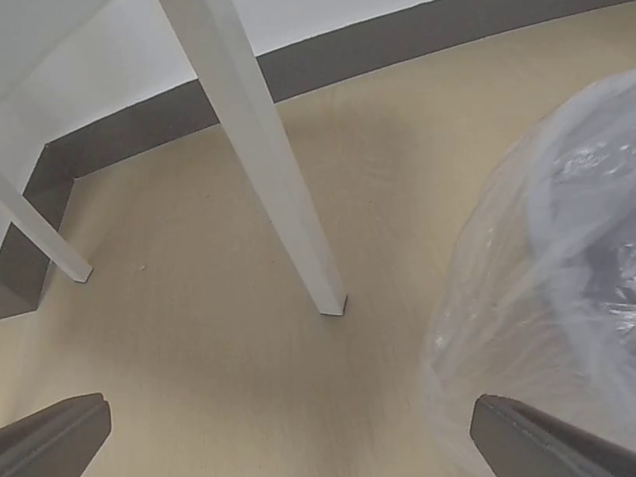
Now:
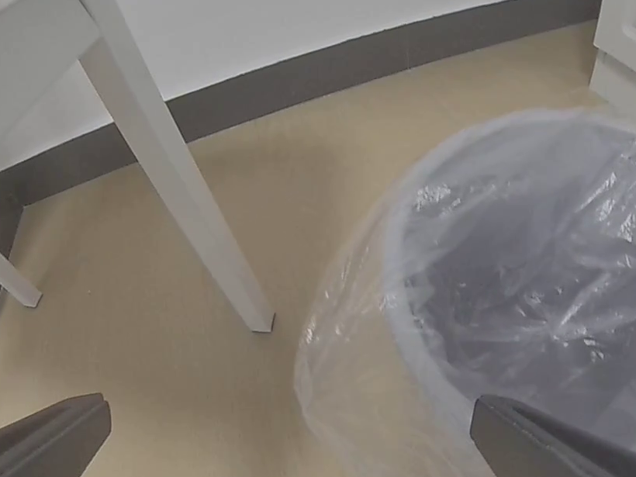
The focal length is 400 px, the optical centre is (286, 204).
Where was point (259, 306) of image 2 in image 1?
[333, 286]
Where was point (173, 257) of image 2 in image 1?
[234, 230]
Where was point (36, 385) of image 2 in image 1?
[84, 364]
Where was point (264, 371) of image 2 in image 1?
[335, 358]
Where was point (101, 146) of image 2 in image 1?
[159, 114]
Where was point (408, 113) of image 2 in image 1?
[486, 83]
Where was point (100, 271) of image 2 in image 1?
[155, 245]
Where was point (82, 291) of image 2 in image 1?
[136, 265]
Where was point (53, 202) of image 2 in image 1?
[106, 173]
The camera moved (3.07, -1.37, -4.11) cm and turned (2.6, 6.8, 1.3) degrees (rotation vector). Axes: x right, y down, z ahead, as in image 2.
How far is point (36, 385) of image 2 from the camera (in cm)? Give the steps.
Match in image 1: (84, 364)
Lens distortion: too large to triangulate
Estimated depth ≈ 44.3 cm
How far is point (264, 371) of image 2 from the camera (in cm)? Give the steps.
Match in image 1: (335, 358)
Lens distortion: too large to triangulate
Estimated depth ≈ 40.6 cm
